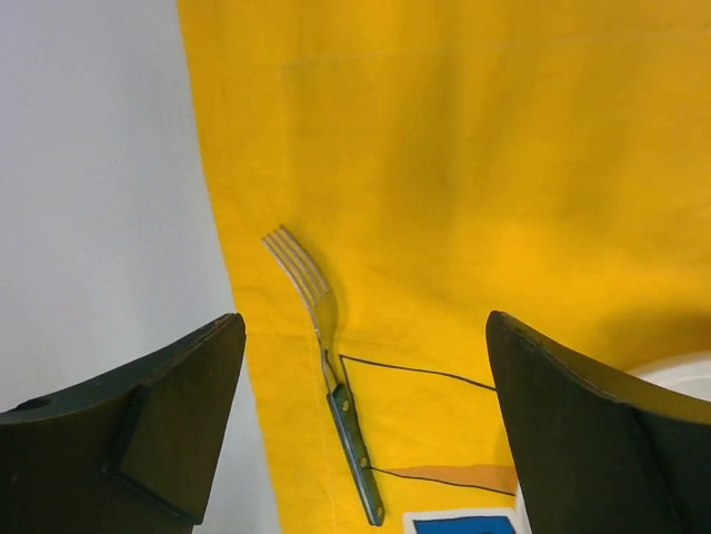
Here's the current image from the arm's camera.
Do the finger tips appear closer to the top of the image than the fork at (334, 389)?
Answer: Yes.
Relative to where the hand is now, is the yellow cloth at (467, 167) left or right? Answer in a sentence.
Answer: Compared with the jaws, the yellow cloth at (467, 167) is off to the right.
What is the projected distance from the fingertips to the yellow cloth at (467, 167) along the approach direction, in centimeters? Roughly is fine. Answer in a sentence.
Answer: In the gripper's forward direction, the gap from the tips to the yellow cloth at (467, 167) measures 8 cm.
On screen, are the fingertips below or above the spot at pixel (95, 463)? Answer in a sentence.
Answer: In the photo, the fingertips are above the spot at pixel (95, 463).
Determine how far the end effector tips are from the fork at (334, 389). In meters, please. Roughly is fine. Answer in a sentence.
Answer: From the fingertips, the distance to the fork at (334, 389) comes to 0.12 m.
